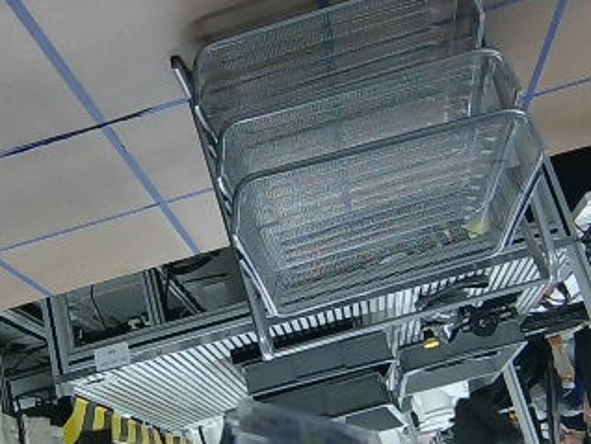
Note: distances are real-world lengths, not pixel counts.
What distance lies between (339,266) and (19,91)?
0.402m

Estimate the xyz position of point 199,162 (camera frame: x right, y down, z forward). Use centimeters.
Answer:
(-11.3, -7.0, 101.8)

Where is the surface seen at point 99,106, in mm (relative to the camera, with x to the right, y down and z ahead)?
(-192, -113, 843)

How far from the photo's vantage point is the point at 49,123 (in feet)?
2.769

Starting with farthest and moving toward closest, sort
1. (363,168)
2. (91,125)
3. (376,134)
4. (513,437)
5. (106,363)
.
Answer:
1. (106,363)
2. (91,125)
3. (376,134)
4. (363,168)
5. (513,437)

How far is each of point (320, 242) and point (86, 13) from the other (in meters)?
0.333

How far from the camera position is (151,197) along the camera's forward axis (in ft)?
3.522

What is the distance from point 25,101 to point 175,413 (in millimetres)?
1969

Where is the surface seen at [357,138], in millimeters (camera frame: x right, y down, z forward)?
(56, -75, 795)

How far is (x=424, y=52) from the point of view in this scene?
33.64 inches

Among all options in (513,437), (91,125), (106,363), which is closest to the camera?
(513,437)

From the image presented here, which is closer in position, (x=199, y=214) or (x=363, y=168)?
(x=363, y=168)

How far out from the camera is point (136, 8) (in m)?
0.717

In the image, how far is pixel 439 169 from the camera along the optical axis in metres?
0.792

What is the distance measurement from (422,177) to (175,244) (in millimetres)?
542

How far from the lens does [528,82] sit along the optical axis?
1046 mm

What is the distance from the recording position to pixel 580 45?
0.992 meters

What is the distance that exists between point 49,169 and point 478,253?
48.9 centimetres

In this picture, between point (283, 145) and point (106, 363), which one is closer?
point (283, 145)

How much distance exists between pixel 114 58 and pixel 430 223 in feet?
1.224

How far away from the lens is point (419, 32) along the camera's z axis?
83.4cm

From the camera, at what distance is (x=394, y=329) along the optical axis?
2153mm

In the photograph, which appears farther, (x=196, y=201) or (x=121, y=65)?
(x=196, y=201)
